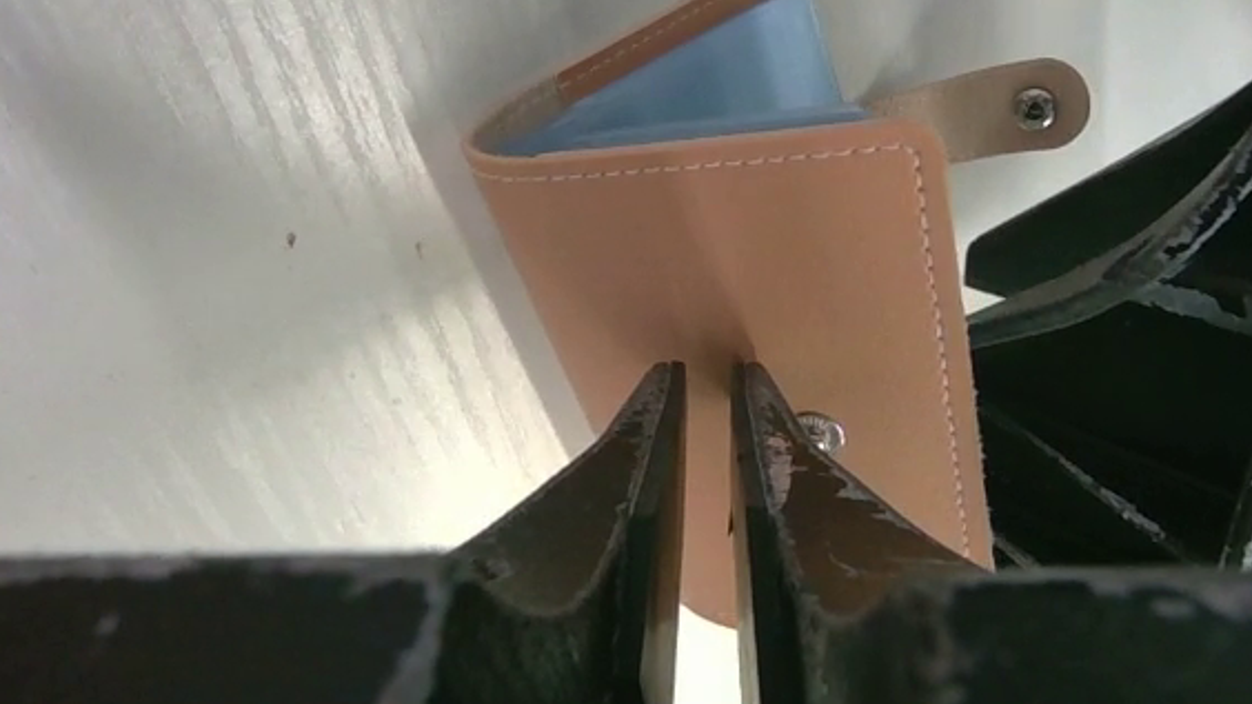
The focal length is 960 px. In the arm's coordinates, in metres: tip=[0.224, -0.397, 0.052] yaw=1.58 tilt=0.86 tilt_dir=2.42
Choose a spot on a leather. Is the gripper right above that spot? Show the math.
Leather: at (720, 252)
Spot straight below the gripper: (566, 306)
Error right in the image ≈ -0.002 m
Error up in the image ≈ 0.022 m
Image right, in the arm's axes = (cos(yaw), sin(yaw)) = (cos(1.58), sin(1.58)) = (-0.009, 1.000)
Image up, in the arm's axes = (-sin(yaw), cos(yaw)) = (-1.000, -0.009)
Move = error right · image right + error up · image up = -0.002 · (-0.009, 1.000) + 0.022 · (-1.000, -0.009) = (-0.022, -0.002) m
Target = tip + move = (0.224, -0.397) + (-0.022, -0.002) = (0.202, -0.399) m
Length of the move = √((-0.022)² + (-0.002)²) = 0.022 m
Lined up (within 0.02 m)? 0.022 ≥ 0.02, so no
